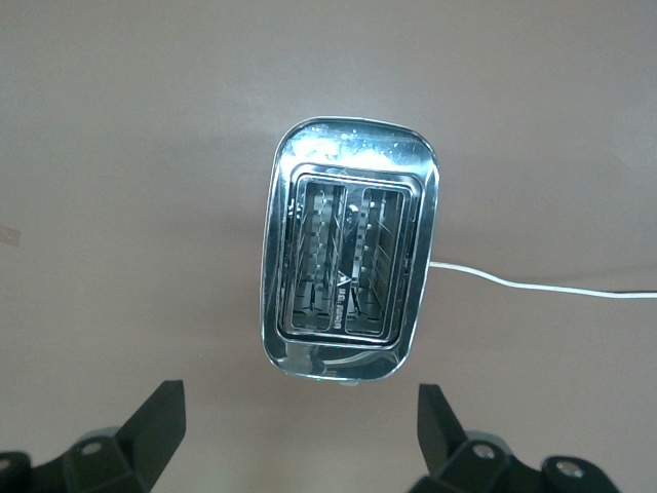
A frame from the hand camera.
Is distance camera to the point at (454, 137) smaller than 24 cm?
No.
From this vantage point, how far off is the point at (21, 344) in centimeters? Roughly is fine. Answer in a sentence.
That's 56 cm.
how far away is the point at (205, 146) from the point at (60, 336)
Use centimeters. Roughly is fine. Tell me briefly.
Looks like 35 cm.
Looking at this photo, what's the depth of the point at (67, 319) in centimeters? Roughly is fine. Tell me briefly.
Maybe 56 cm.
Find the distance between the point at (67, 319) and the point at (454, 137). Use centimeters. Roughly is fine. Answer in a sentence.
The distance is about 59 cm.
